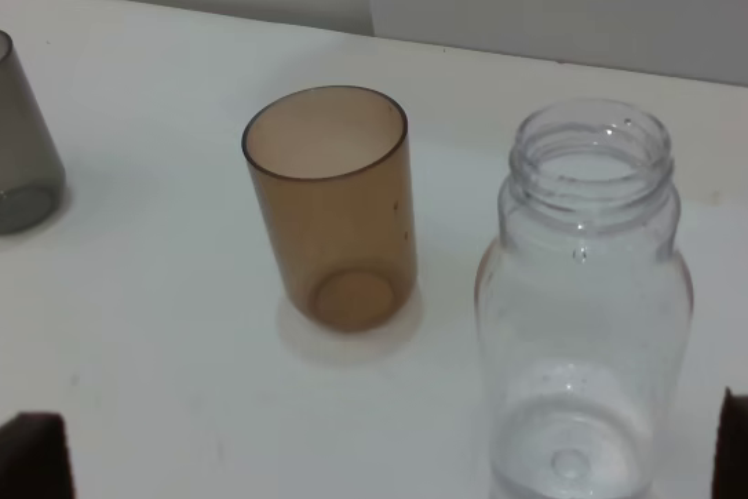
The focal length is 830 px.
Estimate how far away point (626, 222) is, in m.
0.212
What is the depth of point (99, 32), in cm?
66.1
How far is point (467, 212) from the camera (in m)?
0.442
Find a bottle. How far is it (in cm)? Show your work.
Position in the image: (584, 297)
Edge pixels: (478, 326), (689, 326)
Apparent span = 689 - 478 = 211 px
Physical span: about 6.0 cm
Depth = focal length * physical span / apparent span = 830 * 6.0 / 211 = 23.6 cm
